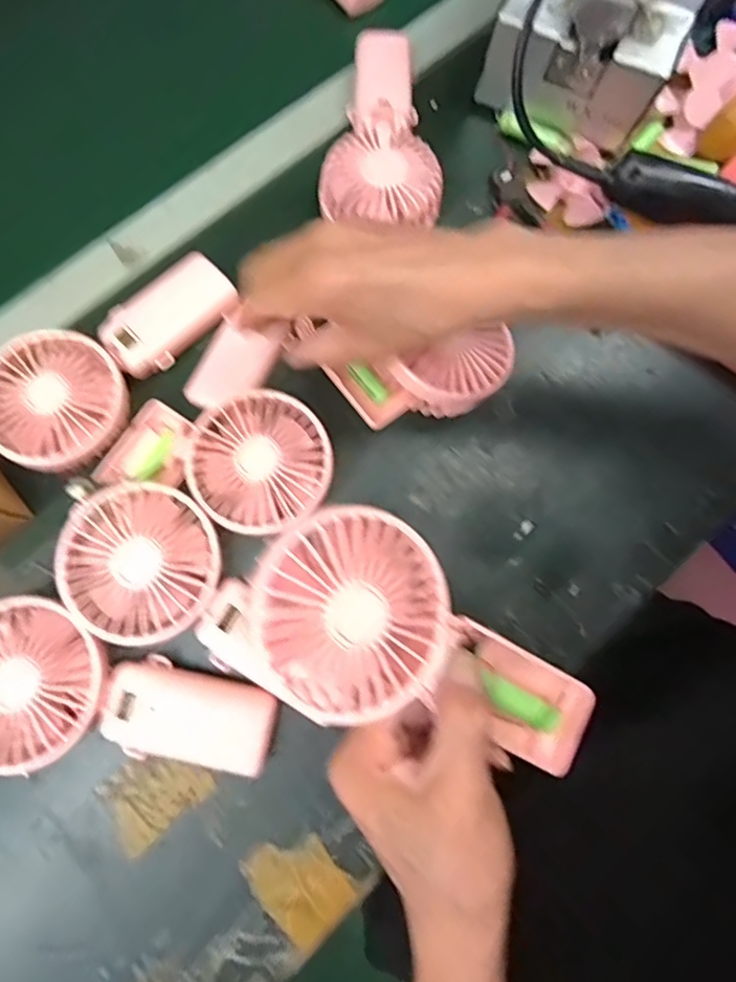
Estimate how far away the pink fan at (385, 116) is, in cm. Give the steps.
Edges: (389, 30), (376, 223)
Physical size: about 14.9 cm
Size in the image = sqrt((389 - 376)^2 + (223 - 30)^2) = 193 px
Focal length: about 590 px
Depth = focal length * physical size / size in the image = 590 * 14.9 / 193 = 45.5 cm
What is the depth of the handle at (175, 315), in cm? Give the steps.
Edges: (115, 360), (224, 273)
Physical size: about 9.8 cm
Size in the image = sqrt((224 - 115)^2 + (360 - 273)^2) = 139 px
Depth = focal length * physical size / size in the image = 590 * 9.8 / 139 = 41.6 cm
